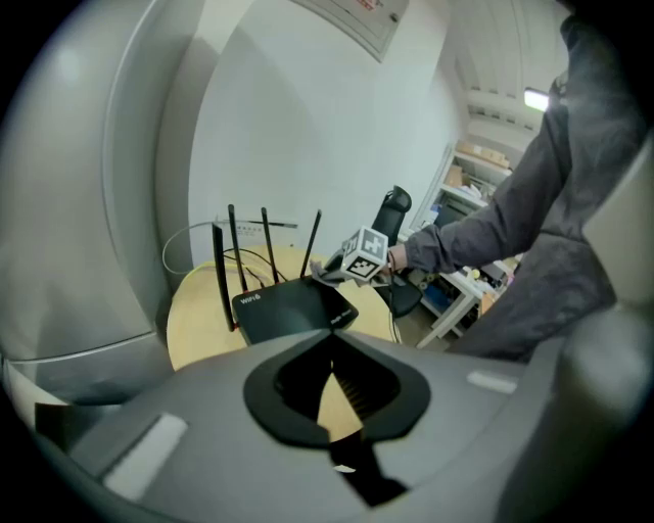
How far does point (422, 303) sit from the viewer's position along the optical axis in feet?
6.547

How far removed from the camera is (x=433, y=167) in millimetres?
1016

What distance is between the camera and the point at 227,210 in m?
0.445

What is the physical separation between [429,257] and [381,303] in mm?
232

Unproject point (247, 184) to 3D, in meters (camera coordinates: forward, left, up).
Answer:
(0.439, 0.265, 0.249)

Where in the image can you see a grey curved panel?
(92, 204)

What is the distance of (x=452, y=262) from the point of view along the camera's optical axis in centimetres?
27.6

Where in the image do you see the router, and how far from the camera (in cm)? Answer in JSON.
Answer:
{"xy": [291, 306], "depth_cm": 31.1}

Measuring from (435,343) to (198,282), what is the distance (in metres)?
2.073

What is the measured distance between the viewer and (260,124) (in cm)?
34.9

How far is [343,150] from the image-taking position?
1.790 ft

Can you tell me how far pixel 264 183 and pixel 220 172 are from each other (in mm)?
145

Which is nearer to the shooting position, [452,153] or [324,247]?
[324,247]

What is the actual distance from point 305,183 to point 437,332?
4.963ft

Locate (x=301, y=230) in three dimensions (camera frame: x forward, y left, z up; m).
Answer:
(0.655, 0.118, 0.131)

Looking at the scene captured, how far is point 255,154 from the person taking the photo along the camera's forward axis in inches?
15.74

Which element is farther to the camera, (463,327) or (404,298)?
(463,327)

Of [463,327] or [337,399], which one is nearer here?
[337,399]

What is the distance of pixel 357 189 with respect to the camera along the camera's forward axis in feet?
2.284
